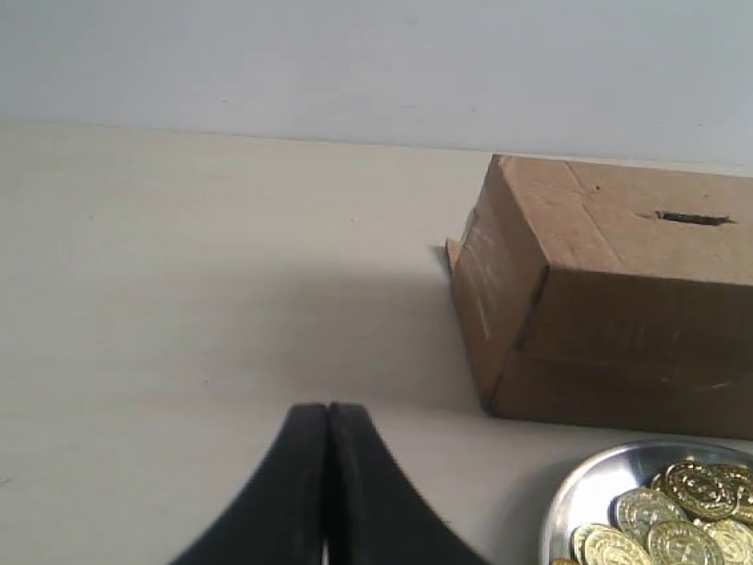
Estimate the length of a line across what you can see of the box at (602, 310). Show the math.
Physical size ≈ 16.4 cm
Opposite edges: (593, 425), (615, 166)
Apparent size = √((615 − 593)² + (425 − 166)²) = 260 px
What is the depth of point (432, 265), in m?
0.50
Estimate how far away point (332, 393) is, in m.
0.38
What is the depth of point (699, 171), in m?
0.73
